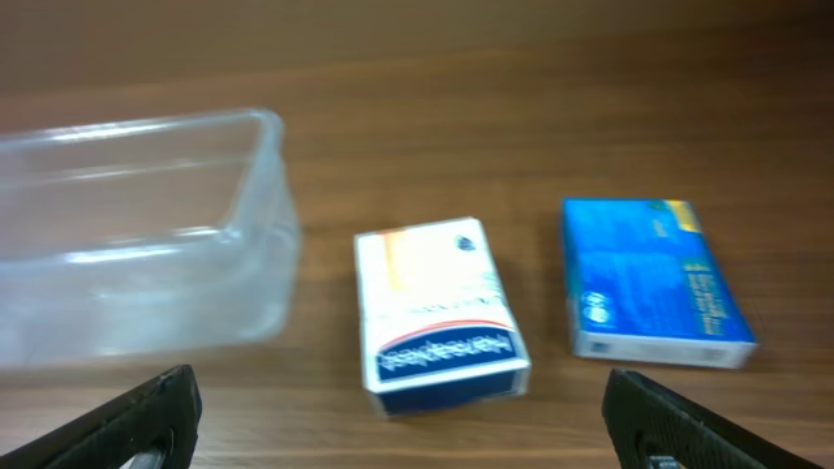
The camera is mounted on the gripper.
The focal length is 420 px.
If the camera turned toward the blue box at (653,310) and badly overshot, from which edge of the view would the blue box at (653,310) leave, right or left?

left

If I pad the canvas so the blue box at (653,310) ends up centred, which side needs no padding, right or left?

left

